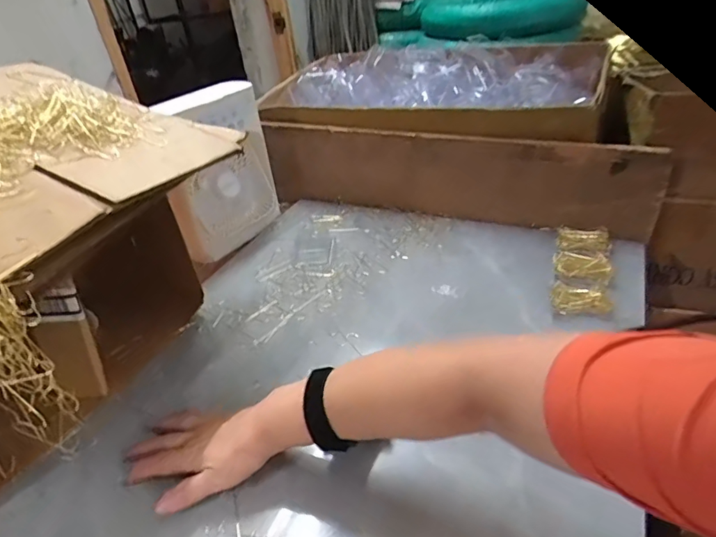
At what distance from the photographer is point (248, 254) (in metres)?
0.86

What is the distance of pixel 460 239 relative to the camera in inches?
32.30

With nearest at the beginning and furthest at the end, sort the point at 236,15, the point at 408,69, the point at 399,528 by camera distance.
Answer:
the point at 399,528 → the point at 408,69 → the point at 236,15

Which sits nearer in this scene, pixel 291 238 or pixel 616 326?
pixel 616 326

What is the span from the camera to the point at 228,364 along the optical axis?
619mm

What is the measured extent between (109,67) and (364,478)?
989mm

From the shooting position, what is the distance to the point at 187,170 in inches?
18.95

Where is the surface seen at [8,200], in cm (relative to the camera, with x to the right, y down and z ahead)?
(-28.7, -5.6, 39.7)

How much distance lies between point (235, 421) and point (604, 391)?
12.91 inches

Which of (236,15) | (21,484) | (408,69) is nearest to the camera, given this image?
(21,484)

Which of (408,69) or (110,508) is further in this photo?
(408,69)

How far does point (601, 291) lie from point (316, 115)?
56.5 cm

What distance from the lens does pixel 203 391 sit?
1.910ft

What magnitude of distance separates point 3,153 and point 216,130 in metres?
0.21

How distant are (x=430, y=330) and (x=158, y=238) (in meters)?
0.37

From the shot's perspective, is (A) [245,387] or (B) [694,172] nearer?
(A) [245,387]

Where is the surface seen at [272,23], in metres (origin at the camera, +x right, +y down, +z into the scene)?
(-0.298, -0.853, 1.687)

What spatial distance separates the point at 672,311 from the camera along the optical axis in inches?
27.17

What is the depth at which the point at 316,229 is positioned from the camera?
0.88 metres

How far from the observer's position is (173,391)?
58.3 centimetres

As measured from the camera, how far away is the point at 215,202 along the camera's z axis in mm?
841

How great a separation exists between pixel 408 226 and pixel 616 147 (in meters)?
0.34

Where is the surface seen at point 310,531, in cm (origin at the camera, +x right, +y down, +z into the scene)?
(-4.1, 22.6, 41.7)
